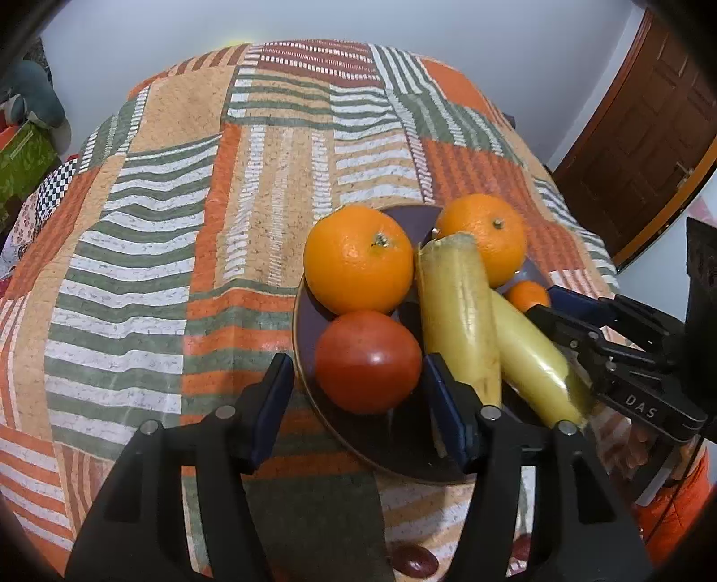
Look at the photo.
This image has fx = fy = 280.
How wide does the tomato @ (367,354) measure?

4.7 cm

Which object, the dark plate or the striped patchwork cloth, has more distance to the camera?

the striped patchwork cloth

From where this photo was taken, how far away is the tomato @ (367,354)?

11.0 cm

